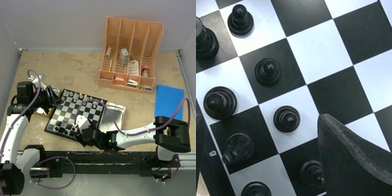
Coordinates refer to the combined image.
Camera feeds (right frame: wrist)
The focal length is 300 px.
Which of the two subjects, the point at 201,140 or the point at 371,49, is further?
the point at 371,49

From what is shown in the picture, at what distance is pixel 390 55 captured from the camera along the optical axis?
191 mm

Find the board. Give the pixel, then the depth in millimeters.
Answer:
(351, 30), 189 millimeters

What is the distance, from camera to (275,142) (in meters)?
0.178

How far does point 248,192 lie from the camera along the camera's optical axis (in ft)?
0.551

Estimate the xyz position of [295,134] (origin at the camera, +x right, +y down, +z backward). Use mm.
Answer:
(1, 22, -180)

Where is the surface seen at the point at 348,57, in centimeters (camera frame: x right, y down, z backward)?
(3.3, -2.5, -18.7)

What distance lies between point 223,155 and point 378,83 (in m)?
0.103

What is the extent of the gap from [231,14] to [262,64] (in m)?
0.035

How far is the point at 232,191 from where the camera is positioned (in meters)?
0.173

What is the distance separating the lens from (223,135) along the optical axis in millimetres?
173

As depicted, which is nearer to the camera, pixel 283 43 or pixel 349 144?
pixel 349 144

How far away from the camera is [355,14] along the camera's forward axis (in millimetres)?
189

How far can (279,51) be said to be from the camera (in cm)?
18.1

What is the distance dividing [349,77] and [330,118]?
56 mm

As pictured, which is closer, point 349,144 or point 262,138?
point 349,144

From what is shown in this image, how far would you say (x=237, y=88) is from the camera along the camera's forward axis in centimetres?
17.7

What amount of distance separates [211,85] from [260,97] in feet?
0.099
